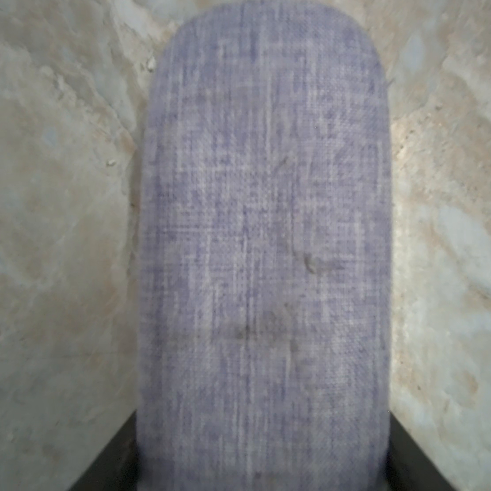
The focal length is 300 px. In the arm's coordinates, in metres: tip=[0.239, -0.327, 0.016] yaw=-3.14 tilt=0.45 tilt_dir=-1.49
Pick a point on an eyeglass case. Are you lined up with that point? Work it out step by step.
Eyeglass case: pixel (264, 236)
Going straight down, the gripper lands at: (263, 387)
Offset right in the image ≈ 0.001 m
Offset up in the image ≈ 0.049 m
Image right, in the arm's axes = (cos(yaw), sin(yaw)) = (cos(-3.14), sin(-3.14)) = (-1.000, -0.002)
Image up, in the arm's axes = (-sin(yaw), cos(yaw)) = (0.002, -1.000)
Move = offset right * image right + offset up * image up = 0.001 * (-1.000, -0.002) + 0.049 * (0.002, -1.000) = (-0.001, -0.049) m
Goal = tip + move = (0.239, -0.327) + (-0.001, -0.049) = (0.238, -0.376) m
Length of the move = sqrt((-0.001)^2 + (-0.049)^2) = 0.049 m
Lined up (within 0.02 m)? 0.049 >= 0.02, so no
